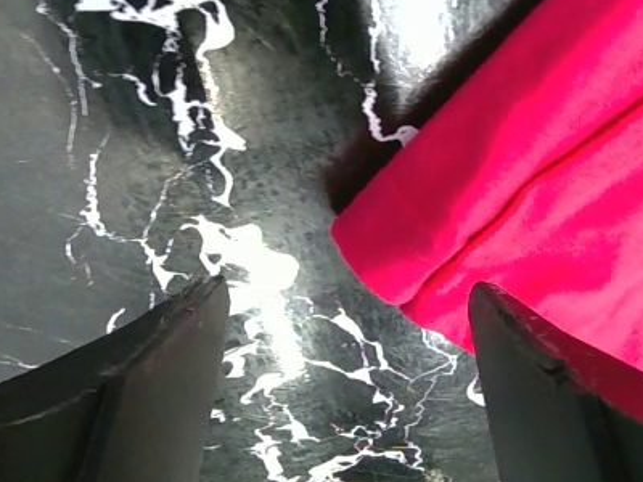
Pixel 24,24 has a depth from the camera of 0.127 m.
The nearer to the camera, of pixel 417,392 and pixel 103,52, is pixel 103,52.
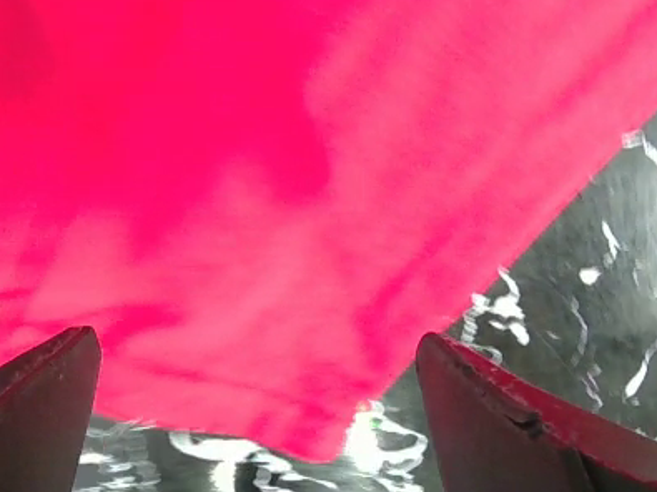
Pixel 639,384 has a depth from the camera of 0.293 m.
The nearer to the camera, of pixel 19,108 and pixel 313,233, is pixel 19,108.
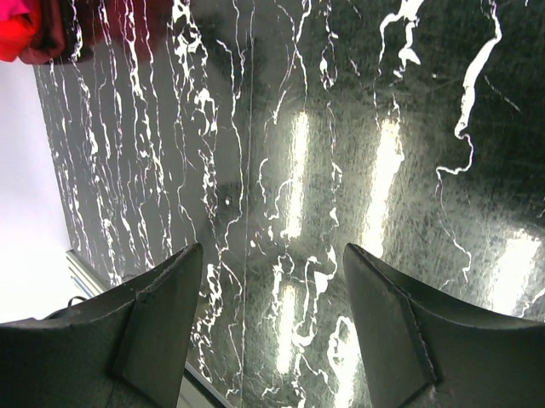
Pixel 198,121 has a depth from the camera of 0.329 m.
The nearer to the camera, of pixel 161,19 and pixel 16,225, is pixel 161,19.
